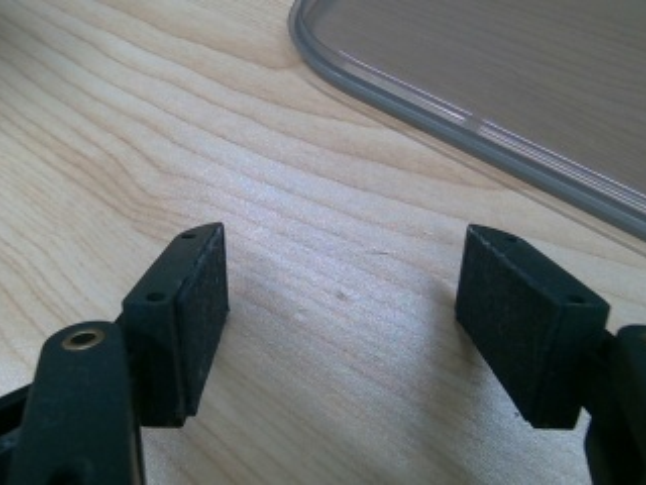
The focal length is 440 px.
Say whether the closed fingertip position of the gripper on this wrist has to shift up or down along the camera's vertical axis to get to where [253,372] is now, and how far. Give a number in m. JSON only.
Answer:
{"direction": "down", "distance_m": 0.023}

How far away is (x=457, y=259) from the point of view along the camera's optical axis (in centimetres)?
11.5

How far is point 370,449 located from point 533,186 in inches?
3.36

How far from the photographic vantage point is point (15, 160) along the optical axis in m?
0.126

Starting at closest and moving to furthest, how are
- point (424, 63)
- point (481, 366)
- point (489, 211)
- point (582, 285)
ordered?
point (582, 285), point (481, 366), point (489, 211), point (424, 63)

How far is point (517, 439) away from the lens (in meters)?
0.094

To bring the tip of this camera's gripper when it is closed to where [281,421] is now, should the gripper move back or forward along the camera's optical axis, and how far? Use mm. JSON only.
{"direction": "back", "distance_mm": 19}

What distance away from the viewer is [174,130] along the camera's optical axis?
13.3cm

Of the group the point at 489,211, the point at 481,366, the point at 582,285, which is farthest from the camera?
the point at 489,211

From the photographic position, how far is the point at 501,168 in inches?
5.11

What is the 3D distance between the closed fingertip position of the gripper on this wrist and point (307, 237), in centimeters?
1.3

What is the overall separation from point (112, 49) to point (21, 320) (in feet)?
0.327

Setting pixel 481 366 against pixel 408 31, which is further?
pixel 408 31

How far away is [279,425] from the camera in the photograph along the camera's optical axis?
94 mm

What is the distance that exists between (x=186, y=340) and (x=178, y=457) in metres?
0.039

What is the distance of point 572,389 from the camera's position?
70 millimetres

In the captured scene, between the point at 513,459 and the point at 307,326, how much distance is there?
52 mm

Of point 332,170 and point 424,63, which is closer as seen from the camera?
point 332,170

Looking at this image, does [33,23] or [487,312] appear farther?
[33,23]

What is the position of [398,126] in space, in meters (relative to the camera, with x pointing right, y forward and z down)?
(0.023, 0.137, -0.036)

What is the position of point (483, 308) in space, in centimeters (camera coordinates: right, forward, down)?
(3.1, 8.6, 1.3)

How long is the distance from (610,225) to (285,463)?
0.342 feet

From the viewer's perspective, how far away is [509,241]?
85 millimetres

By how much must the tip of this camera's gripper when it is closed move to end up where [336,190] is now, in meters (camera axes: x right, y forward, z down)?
(-0.001, 0.012, -0.021)

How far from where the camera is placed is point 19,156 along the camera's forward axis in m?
0.127

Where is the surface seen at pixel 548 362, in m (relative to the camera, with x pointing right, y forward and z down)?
(0.035, 0.069, 0.019)

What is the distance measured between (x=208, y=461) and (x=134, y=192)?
7.4 centimetres
